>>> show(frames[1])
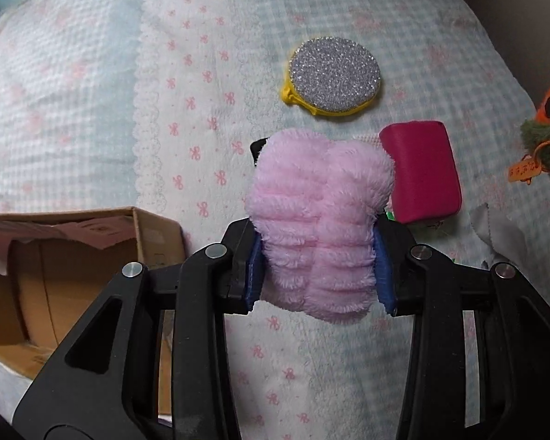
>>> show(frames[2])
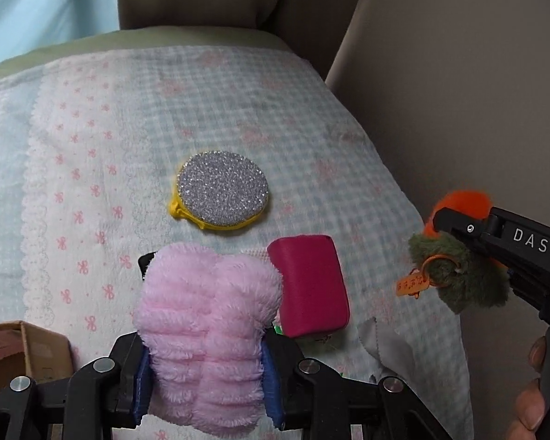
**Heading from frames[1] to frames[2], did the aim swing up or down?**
Up.

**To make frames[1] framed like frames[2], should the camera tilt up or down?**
Up.

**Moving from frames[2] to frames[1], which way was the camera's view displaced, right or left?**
Left.

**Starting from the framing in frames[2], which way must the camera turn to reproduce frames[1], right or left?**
Left.

